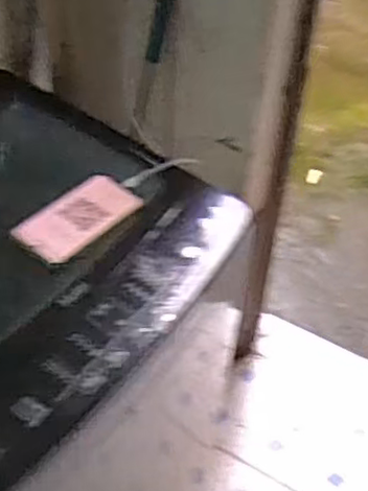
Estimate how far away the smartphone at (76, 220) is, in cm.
85.8
